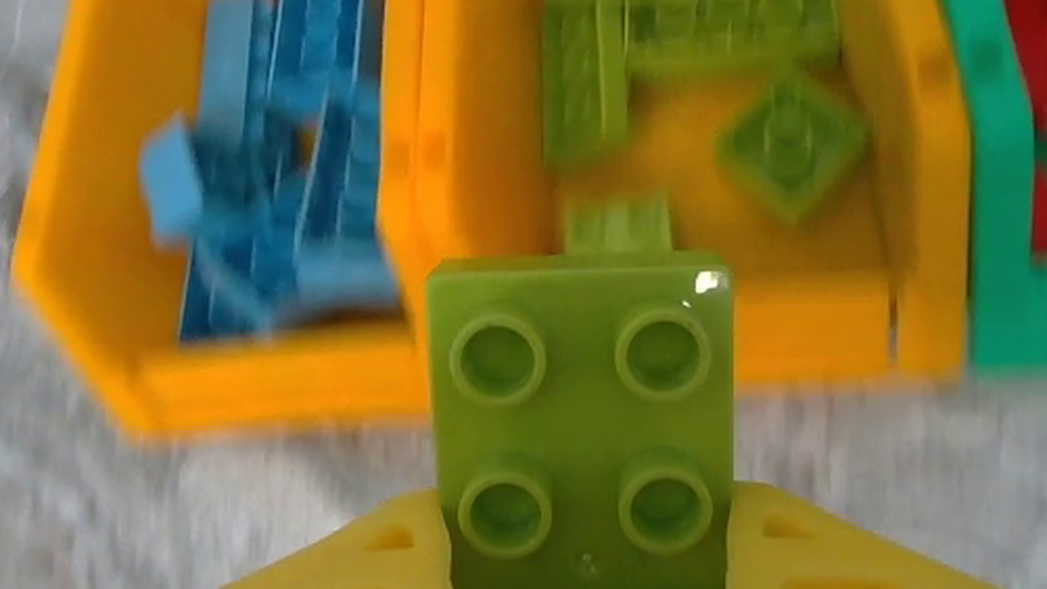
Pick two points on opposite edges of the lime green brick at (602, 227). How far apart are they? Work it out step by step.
Real size ≈ 3.1 cm
Edges: (565, 230), (670, 222)
Size in the image = √((670 − 565)² + (230 − 222)²) = 105 px
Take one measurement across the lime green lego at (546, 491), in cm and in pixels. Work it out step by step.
Real size ≈ 2.9 cm
Edges: (439, 491), (730, 491)
Size in the image = 730 − 439 = 291 px
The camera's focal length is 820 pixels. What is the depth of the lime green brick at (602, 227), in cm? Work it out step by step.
Distance from the camera = focal length × real size / size in the image = 820 × 3.1 / 105 = 24.2 cm
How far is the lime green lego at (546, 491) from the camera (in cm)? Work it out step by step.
Distance from the camera = focal length × real size / size in the image = 820 × 2.9 / 291 = 8.2 cm
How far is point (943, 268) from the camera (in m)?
0.178
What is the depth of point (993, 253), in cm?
17.3
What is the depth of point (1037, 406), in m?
0.213
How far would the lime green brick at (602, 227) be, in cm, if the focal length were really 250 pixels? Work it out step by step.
Distance from the camera = focal length × real size / size in the image = 250 × 3.1 / 105 = 7.4 cm
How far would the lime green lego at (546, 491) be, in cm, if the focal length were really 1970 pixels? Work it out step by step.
Distance from the camera = focal length × real size / size in the image = 1970 × 2.9 / 291 = 19.6 cm
